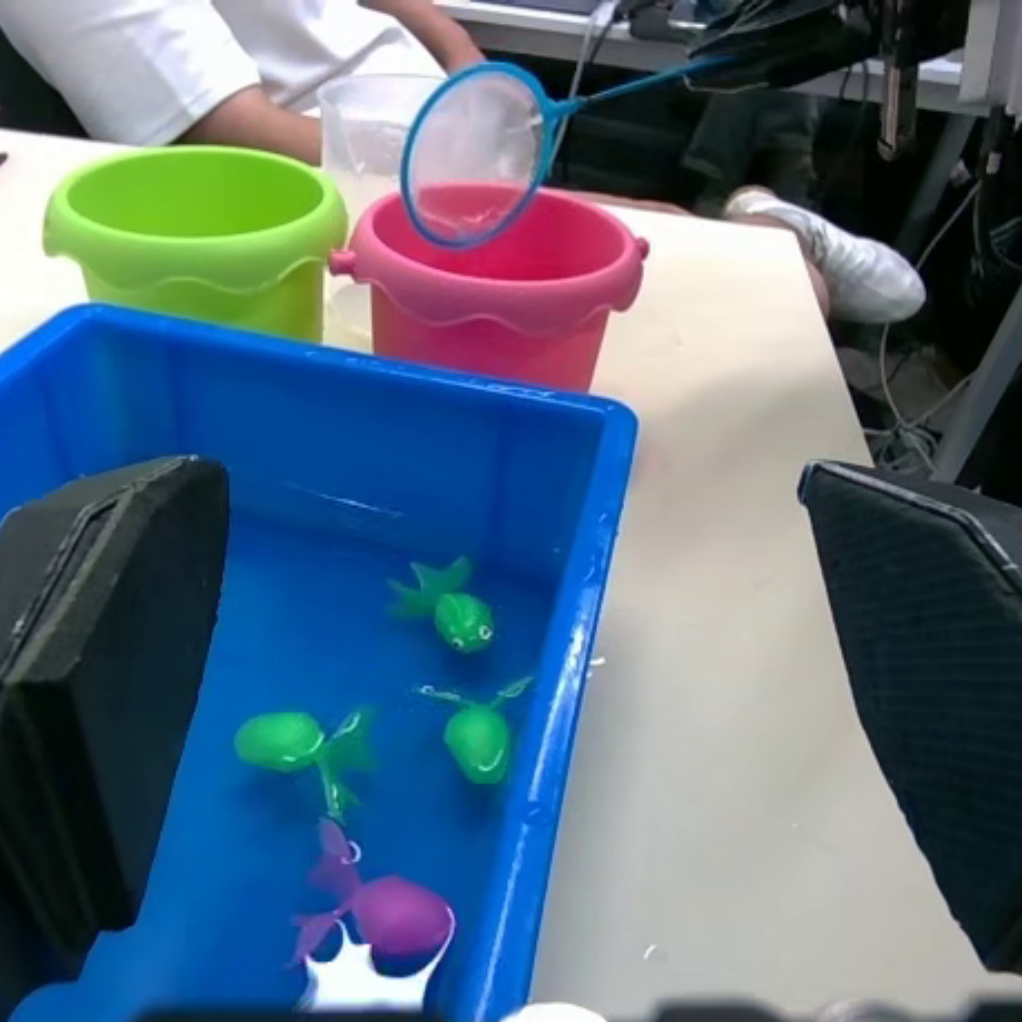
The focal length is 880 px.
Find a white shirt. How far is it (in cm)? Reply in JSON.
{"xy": [141, 67], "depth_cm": 78.5}
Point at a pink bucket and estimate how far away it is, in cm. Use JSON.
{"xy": [517, 306], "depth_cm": 30.2}
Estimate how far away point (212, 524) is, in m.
0.091
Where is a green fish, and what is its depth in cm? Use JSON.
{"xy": [462, 617], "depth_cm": 27.6}
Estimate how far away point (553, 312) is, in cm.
30.6
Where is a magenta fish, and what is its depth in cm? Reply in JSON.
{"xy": [404, 918], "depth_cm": 19.7}
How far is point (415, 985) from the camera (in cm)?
19.0
